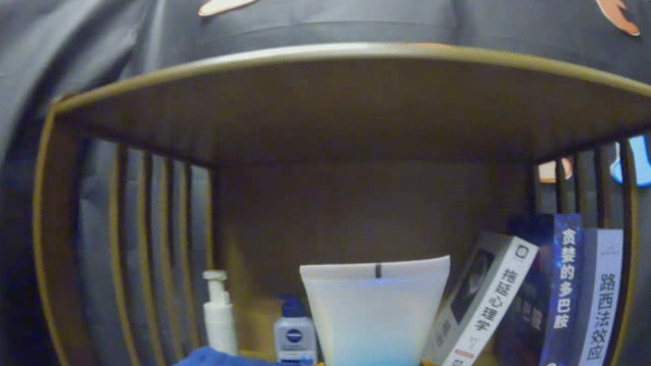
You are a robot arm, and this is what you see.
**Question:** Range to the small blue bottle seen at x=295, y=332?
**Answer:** 427 mm

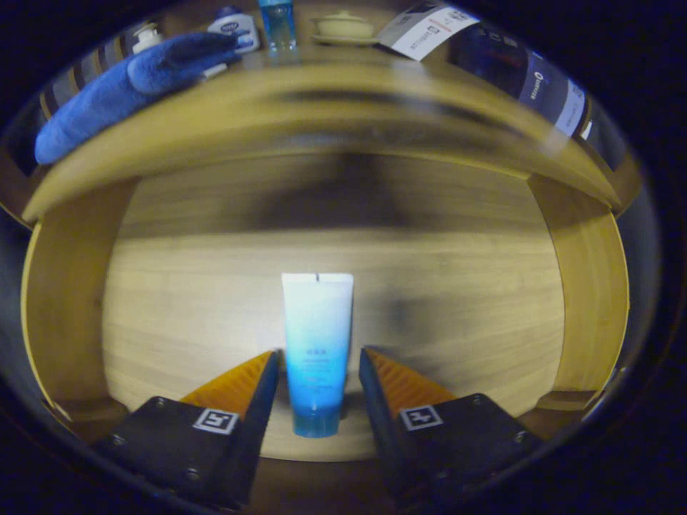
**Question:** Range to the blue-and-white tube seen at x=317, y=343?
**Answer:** 133 mm

